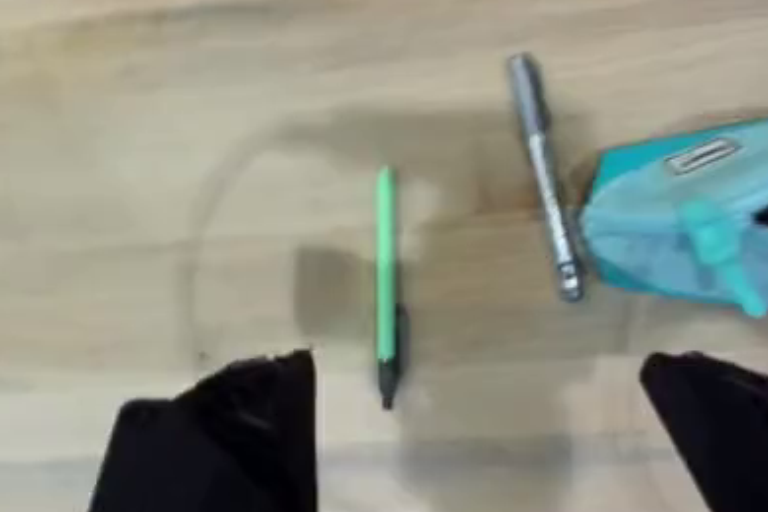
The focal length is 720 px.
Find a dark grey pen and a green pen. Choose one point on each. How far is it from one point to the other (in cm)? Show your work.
Dark grey pen: at (524, 71), depth ≈ 39.4 cm
Green pen: at (388, 225), depth ≈ 41.8 cm
Gap across the image ≈ 10.9 cm
Depth gap = 41.8 - 39.4 = 2.4 cm
Distance = √(gap across the image² + depth gap²) = √(10.9² + 2.4²) = 11.2 cm
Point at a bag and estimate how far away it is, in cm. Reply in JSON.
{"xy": [700, 211], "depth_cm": 31.2}
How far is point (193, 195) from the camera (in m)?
0.44
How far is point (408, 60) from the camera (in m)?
0.41
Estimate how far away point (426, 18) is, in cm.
40.5
